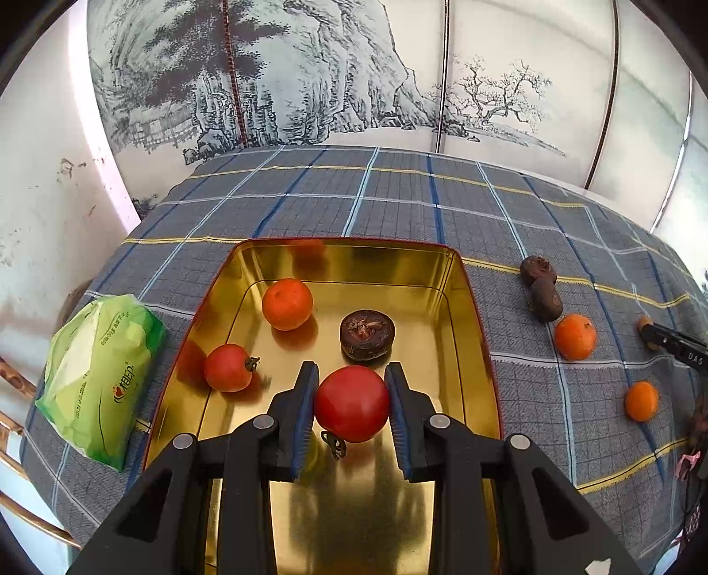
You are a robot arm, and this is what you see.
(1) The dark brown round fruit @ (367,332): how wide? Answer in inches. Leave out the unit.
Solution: 1.4
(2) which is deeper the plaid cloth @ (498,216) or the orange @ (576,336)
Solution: plaid cloth
